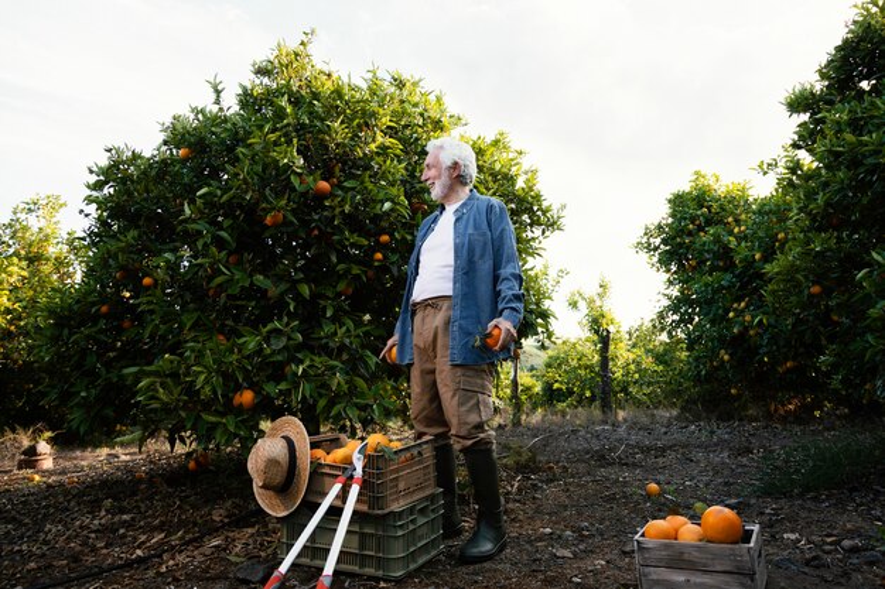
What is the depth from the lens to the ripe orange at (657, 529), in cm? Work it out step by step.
Opposite edges: (642, 530), (675, 530)
Actual size parallel to the image plane ~ 13.7 cm
Apparent size = 675 - 642 = 33 px
Focal length ~ 640 px
Distance = focal length * actual size / apparent size = 640 * 13.7 / 33 = 265.7 cm
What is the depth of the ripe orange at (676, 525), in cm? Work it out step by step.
Opposite edges: (671, 528), (686, 517)
Actual size parallel to the image plane ~ 7.7 cm
Apparent size = sqrt((686 - 671)**2 + (528 - 517)**2) = 19 px
Distance = focal length * actual size / apparent size = 640 * 7.7 / 19 = 259.4 cm
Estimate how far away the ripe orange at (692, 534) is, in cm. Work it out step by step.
Opposite edges: (676, 536), (704, 536)
Actual size parallel to the image plane ~ 11.6 cm
Apparent size = 704 - 676 = 28 px
Distance = focal length * actual size / apparent size = 640 * 11.6 / 28 = 265.1 cm
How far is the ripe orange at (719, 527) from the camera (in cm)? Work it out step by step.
Opposite edges: (700, 525), (743, 525)
Actual size parallel to the image plane ~ 17.3 cm
Apparent size = 743 - 700 = 43 px
Distance = focal length * actual size / apparent size = 640 * 17.3 / 43 = 257.5 cm
